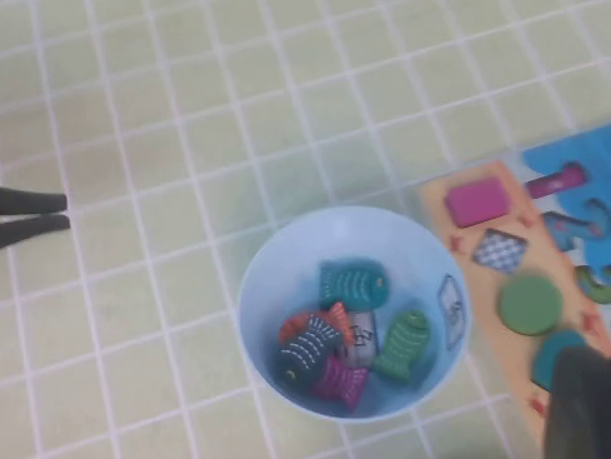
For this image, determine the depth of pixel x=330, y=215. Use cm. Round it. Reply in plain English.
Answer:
Close to 43 centimeters.
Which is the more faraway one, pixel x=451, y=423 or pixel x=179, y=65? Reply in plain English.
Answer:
Farther: pixel x=179, y=65
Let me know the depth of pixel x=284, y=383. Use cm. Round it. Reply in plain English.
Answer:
Roughly 40 centimeters from the viewpoint.
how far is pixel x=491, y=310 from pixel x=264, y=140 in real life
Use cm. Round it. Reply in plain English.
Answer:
roughly 19 centimeters
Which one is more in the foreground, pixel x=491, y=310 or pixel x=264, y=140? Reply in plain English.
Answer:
Pixel x=491, y=310 is closest.
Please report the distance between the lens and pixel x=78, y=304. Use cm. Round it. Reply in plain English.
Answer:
Close to 46 centimeters.
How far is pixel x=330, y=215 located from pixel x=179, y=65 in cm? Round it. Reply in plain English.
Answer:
It comes to 20 centimeters.
